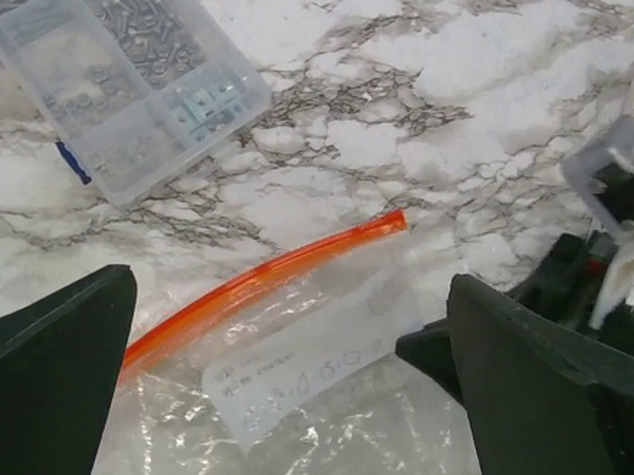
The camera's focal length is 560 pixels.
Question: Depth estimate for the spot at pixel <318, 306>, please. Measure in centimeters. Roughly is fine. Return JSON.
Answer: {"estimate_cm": 41}

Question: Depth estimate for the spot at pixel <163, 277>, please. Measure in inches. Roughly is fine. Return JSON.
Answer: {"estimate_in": 15}

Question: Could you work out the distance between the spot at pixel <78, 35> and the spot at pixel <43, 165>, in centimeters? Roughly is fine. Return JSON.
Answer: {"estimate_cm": 10}

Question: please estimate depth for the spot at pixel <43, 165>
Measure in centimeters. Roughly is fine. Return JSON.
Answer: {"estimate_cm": 39}

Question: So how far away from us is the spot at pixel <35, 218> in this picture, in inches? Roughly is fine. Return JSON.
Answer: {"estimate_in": 15}

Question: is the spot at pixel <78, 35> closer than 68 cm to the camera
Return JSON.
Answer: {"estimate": true}

